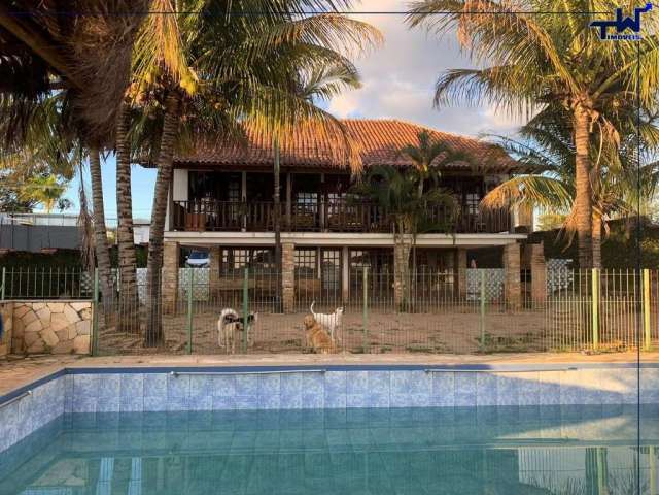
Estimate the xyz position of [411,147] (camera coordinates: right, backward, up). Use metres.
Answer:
(2.52, -15.91, 3.06)

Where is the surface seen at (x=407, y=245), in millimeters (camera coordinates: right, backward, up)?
(2583, -17156, 51)

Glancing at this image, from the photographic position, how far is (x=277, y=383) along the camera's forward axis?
7277mm

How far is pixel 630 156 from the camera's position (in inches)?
488

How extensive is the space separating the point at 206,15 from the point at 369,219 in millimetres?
10034

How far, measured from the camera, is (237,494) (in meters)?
4.77

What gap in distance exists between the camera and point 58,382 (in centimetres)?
675

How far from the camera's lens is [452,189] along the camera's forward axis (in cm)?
1923

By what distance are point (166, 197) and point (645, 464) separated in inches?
330

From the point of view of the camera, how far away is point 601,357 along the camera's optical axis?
28.0 feet

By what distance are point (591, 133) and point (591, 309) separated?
490 cm

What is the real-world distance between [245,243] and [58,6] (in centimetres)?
1307

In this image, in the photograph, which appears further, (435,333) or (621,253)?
(621,253)

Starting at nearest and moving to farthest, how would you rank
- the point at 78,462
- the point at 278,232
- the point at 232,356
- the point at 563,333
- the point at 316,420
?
1. the point at 78,462
2. the point at 316,420
3. the point at 232,356
4. the point at 563,333
5. the point at 278,232

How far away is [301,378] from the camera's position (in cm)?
729

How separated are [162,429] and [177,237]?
1100 centimetres

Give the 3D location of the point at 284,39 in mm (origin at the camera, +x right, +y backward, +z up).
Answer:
(-768, -8852, 3556)

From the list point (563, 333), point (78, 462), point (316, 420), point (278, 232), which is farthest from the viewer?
point (278, 232)

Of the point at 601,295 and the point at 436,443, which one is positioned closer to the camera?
the point at 436,443

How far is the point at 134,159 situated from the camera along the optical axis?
15547 millimetres

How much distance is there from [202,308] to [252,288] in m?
1.84

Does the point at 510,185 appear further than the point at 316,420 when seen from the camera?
Yes

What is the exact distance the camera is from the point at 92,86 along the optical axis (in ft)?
20.8
